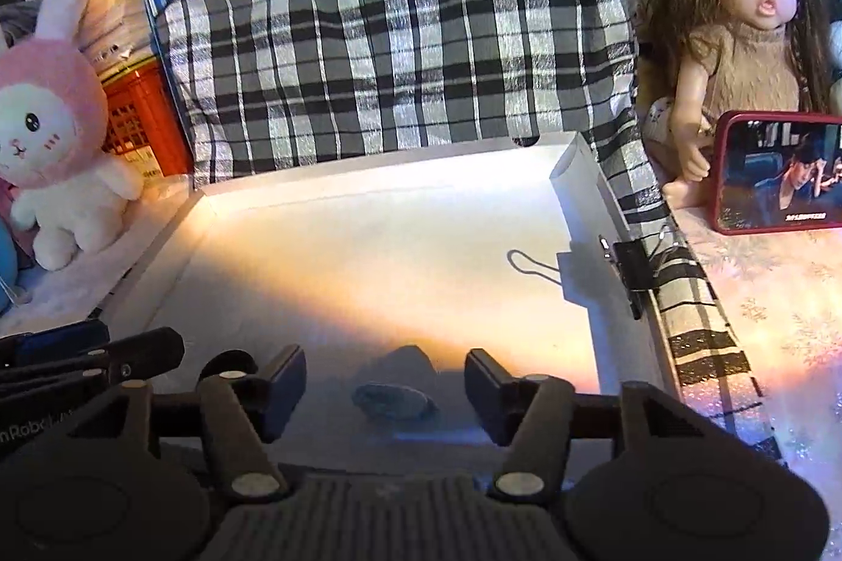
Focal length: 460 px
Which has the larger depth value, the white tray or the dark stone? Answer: white tray
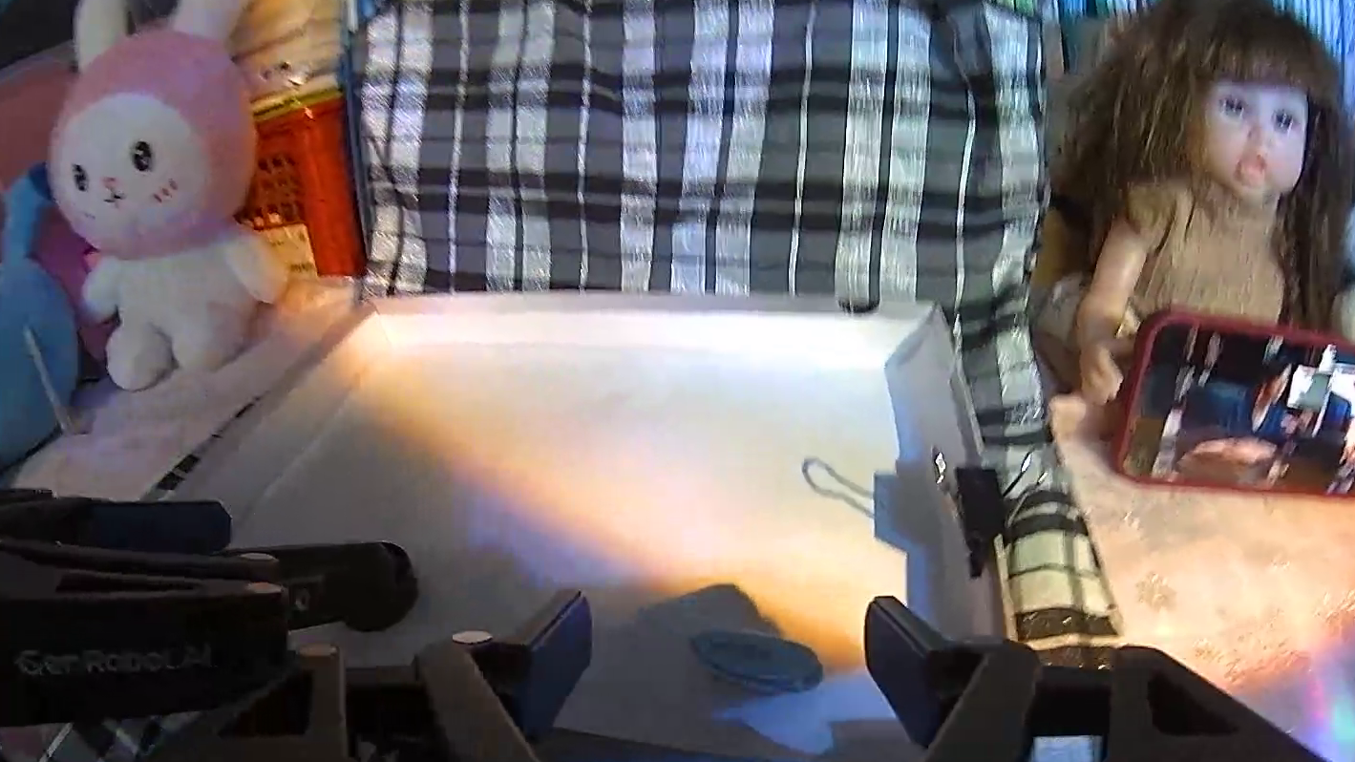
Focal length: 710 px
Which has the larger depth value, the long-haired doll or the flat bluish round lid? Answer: long-haired doll
